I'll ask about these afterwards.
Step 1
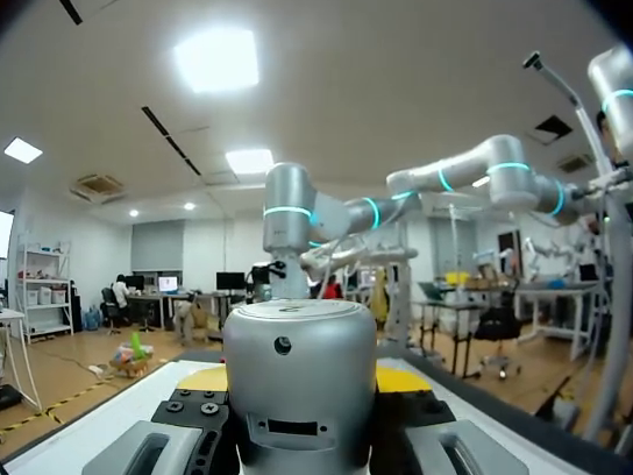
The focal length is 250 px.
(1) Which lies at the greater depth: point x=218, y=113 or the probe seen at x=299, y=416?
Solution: Between point x=218, y=113 and the probe seen at x=299, y=416, the one lying at greater depth is point x=218, y=113.
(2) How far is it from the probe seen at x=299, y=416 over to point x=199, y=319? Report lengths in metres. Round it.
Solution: The estimated distance from point x=199, y=319 to the probe seen at x=299, y=416 is 3.8 meters.
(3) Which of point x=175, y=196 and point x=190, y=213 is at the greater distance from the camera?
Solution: Of point x=175, y=196 and point x=190, y=213, the one sitting further away is point x=190, y=213.
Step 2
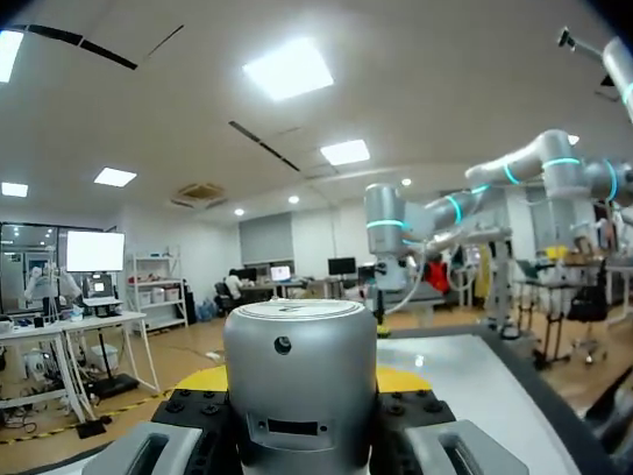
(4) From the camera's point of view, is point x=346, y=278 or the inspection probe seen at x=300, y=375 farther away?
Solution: Of the inspection probe seen at x=300, y=375 and point x=346, y=278, the one sitting further away is point x=346, y=278.
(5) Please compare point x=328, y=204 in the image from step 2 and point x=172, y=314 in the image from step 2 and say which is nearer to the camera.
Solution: Of point x=328, y=204 in the image from step 2 and point x=172, y=314 in the image from step 2, the shallower in depth is point x=172, y=314 in the image from step 2.
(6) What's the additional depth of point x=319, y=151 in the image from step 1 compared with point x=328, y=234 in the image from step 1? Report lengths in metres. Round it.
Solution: From the viewpoint, point x=319, y=151 in the image from step 1 is farther than point x=328, y=234 in the image from step 1 by approximately 2.6 meters.
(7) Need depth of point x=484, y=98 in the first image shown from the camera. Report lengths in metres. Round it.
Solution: The range from the camera to point x=484, y=98 in the first image shown is 1.8 meters.
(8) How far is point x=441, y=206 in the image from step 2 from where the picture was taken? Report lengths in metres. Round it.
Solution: The distance from the camera to point x=441, y=206 in the image from step 2 is 0.7 meters.
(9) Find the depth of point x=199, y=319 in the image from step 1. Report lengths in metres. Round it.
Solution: The camera sees point x=199, y=319 in the image from step 1 at a depth of 3.2 meters.
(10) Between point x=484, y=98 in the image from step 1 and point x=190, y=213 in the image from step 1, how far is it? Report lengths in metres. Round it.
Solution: As the crow flies, point x=190, y=213 in the image from step 1 to point x=484, y=98 in the image from step 1 is 5.3 meters.
